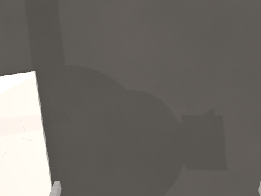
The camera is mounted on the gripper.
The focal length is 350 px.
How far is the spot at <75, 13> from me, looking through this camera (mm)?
201 millimeters

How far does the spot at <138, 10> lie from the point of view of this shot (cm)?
20.0 centimeters

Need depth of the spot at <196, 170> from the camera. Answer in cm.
19.9 centimeters

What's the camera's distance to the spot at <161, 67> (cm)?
20.0 centimeters

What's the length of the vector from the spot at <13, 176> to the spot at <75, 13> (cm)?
9.9 centimeters

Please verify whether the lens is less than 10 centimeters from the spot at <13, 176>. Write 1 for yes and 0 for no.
0

